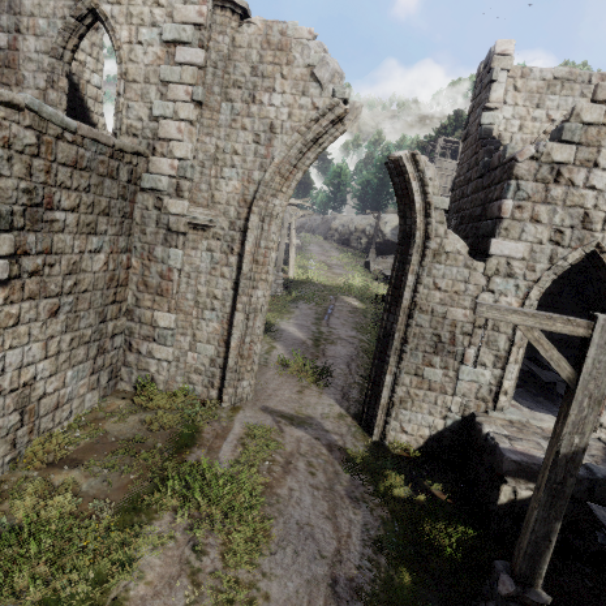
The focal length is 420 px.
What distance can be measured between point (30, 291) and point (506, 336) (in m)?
9.94

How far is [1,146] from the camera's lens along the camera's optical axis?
5.99 metres

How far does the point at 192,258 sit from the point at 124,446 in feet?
15.3

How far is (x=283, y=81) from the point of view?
9736mm

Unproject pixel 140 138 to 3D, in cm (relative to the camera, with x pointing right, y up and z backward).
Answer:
(-399, 400, -986)

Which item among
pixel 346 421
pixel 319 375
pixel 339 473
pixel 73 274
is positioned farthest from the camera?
pixel 319 375

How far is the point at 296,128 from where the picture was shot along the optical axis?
9.85m

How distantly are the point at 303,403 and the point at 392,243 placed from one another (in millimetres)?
34856

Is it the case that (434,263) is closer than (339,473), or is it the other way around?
(339,473)

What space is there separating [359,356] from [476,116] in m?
8.70

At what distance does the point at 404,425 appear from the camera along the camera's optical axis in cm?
1051

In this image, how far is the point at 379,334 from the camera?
10.5 meters

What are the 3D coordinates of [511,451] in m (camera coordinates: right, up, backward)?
(3.84, -2.77, -8.17)

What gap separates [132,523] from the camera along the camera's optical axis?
21.9 feet

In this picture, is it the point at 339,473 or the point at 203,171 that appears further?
the point at 203,171

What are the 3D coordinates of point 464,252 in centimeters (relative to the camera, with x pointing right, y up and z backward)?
(363, 115, -992)

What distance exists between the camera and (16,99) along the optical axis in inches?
239

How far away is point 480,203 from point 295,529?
905 centimetres

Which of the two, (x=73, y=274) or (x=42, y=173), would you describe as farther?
(x=73, y=274)

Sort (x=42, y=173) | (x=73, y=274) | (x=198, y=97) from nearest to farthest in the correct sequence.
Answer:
(x=42, y=173) < (x=73, y=274) < (x=198, y=97)

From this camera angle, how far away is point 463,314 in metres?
10.00

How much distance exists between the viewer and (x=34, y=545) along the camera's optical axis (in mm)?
5466

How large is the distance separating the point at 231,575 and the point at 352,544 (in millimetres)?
2142
